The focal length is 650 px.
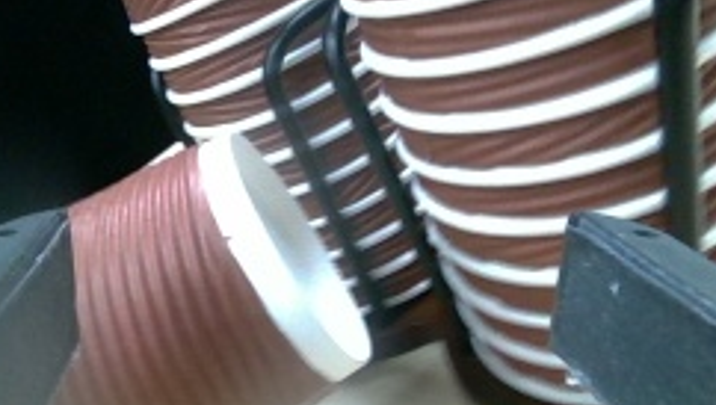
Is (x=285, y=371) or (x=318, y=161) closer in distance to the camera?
(x=285, y=371)

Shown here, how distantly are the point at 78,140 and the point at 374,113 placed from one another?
129.2cm

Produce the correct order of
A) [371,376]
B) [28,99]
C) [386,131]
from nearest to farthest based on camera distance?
[386,131], [371,376], [28,99]

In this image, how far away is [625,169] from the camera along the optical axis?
0.143 m

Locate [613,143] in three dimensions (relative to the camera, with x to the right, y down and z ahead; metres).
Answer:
(0.051, -0.012, 0.140)

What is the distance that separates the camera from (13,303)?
0.238 ft

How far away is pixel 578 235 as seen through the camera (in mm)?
95

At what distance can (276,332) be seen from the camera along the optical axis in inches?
4.69

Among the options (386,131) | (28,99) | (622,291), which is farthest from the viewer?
(28,99)

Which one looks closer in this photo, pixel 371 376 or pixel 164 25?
pixel 164 25

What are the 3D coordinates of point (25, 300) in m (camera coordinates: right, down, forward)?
(-0.042, 0.012, 0.076)

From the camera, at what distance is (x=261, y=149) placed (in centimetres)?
21.5

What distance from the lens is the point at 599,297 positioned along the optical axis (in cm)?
9.1

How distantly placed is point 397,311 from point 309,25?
0.110 m

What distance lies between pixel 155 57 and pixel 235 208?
0.120 metres

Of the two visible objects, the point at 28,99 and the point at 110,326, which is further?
the point at 28,99

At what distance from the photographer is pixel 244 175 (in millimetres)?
128

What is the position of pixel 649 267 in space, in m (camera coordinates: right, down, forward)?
(0.034, 0.008, 0.082)

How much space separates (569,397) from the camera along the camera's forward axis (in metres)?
0.182

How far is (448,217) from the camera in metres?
0.171

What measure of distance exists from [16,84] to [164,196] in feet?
4.175
